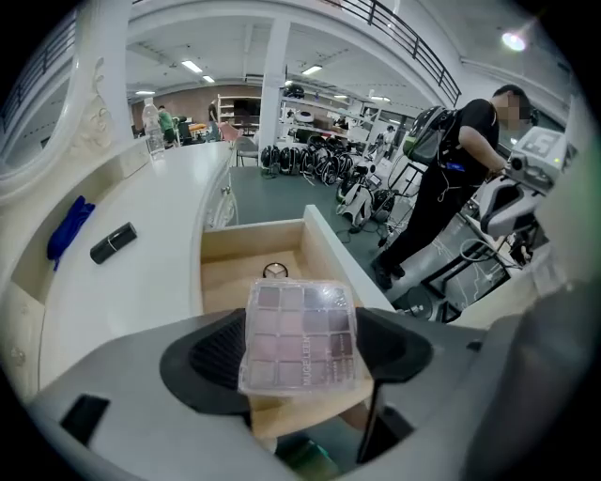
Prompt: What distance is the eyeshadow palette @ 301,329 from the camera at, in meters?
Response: 0.087 m.

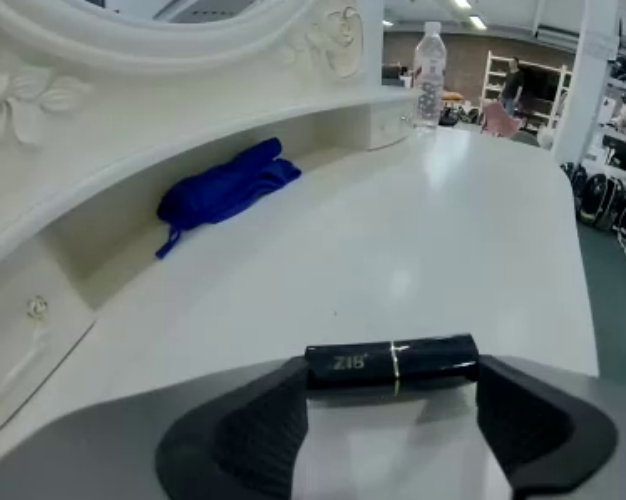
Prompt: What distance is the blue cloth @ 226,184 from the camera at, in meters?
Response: 0.268 m.

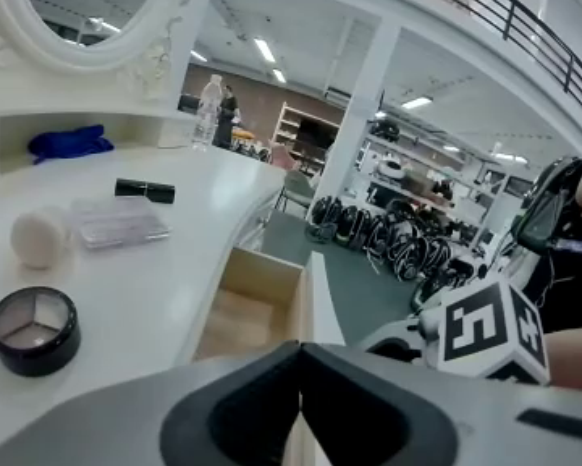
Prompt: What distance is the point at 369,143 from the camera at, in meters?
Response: 2.654 m.

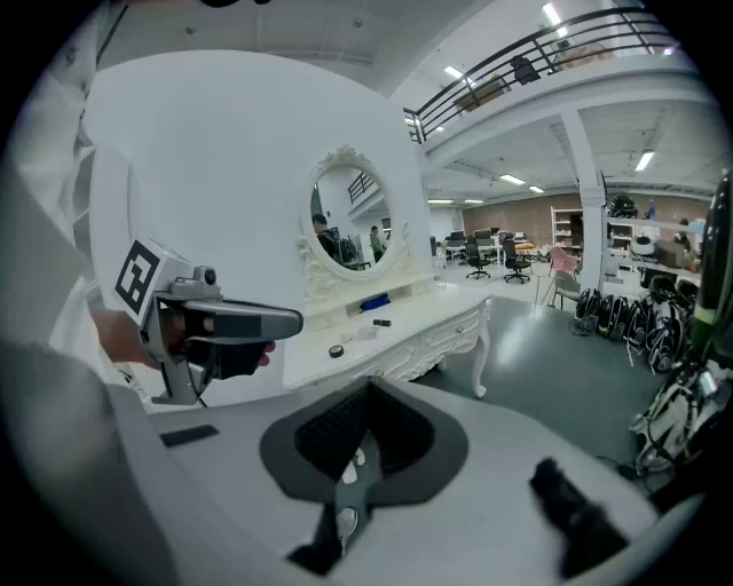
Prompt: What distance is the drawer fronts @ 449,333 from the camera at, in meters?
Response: 0.706 m.

